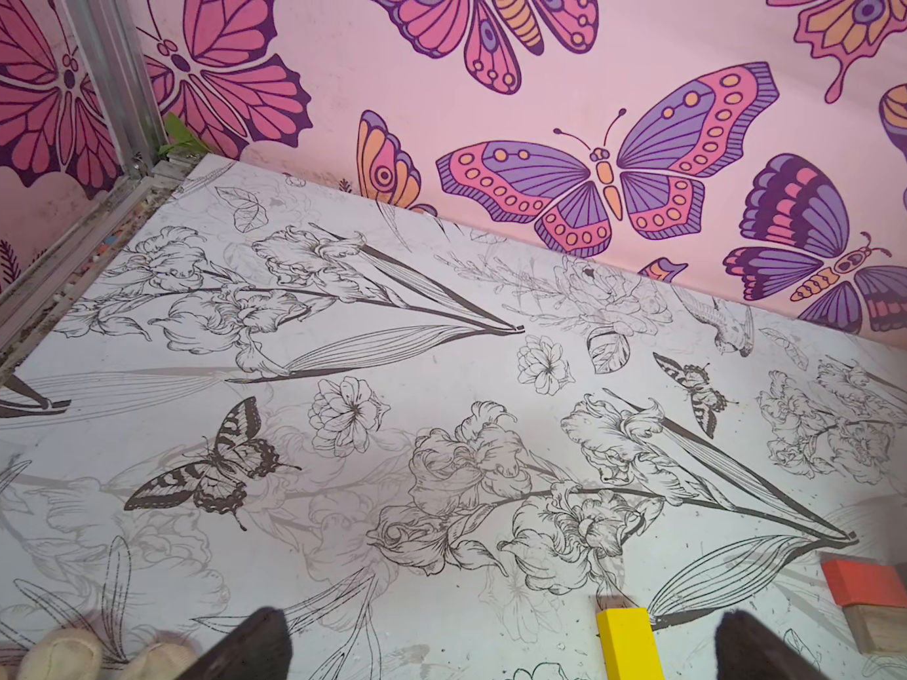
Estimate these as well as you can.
(1) In this wrist-cam shot, is the plain-wood block seen at x=889, y=631 on the left or the right side of the fingers?
Solution: Right
(2) What is the projected distance from the fingertips to the red block seen at x=863, y=585 along the approach direction?
Solution: 7.1 inches
(3) Which direction and how far sideways to align the fingertips with the yellow rectangular block seen at x=636, y=675?
Solution: Right: 3.1 inches
(4) distance left right from fingers to the red block seen at x=863, y=585?
Solution: Right: 11.1 inches
(5) Would a 10 inches advance of the TCP along its approach vector fall short of the plain-wood block seen at x=889, y=631? True or false?
Solution: False
